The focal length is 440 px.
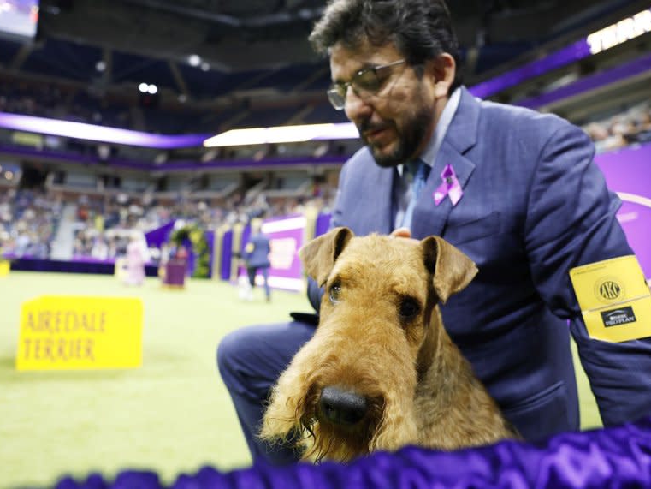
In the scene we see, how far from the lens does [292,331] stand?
147cm

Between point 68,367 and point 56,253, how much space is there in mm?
19316

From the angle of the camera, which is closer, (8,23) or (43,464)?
(43,464)

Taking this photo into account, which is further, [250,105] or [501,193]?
[250,105]

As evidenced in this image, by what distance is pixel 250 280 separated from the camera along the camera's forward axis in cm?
844

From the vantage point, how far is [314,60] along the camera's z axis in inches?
886

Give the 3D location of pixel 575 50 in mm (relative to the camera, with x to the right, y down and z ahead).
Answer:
(7187, -5587, 12751)

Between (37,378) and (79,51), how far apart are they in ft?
84.9

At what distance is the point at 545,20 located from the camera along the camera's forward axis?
15389mm

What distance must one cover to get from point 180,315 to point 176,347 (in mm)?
2061

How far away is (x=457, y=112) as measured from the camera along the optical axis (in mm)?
1402

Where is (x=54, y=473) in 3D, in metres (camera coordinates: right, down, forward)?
(-0.97, 0.82, 1.56)

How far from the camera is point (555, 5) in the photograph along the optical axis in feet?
49.2

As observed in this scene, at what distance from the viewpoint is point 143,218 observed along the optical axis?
2215 cm

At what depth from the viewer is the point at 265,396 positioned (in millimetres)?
1471

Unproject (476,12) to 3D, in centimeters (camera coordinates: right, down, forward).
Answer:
(568, -870, 1659)

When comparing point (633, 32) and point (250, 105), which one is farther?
point (250, 105)

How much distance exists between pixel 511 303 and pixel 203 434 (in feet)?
4.87

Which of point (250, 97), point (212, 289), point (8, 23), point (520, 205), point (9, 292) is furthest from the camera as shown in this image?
point (250, 97)

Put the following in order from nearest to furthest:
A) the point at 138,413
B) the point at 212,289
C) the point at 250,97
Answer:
the point at 138,413 < the point at 212,289 < the point at 250,97

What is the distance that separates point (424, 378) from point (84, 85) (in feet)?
99.3

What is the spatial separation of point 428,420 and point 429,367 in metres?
0.13

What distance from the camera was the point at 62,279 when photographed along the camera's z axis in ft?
37.4
